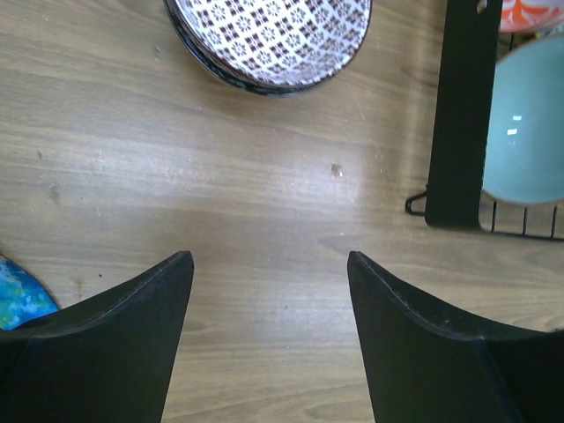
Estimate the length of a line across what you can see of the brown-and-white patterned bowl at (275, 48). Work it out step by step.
Physical size ≈ 9.4 cm
Edges: (189, 47), (359, 47)
Apparent size = 359 - 189 = 170 px
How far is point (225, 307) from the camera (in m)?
0.248
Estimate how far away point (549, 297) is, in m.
0.344
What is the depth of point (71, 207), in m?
0.216
